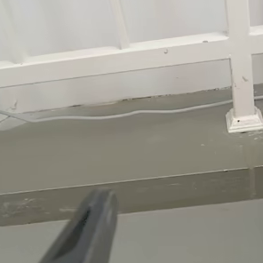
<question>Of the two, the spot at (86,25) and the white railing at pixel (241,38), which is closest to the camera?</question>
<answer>the white railing at pixel (241,38)</answer>
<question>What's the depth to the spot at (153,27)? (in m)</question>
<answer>around 1.021m</answer>
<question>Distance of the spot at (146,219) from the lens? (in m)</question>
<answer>around 0.777m</answer>
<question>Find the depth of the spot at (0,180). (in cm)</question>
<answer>around 85.9cm</answer>
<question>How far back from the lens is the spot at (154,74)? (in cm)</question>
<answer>around 107.1cm</answer>
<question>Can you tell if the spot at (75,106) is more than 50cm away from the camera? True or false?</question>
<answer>true</answer>
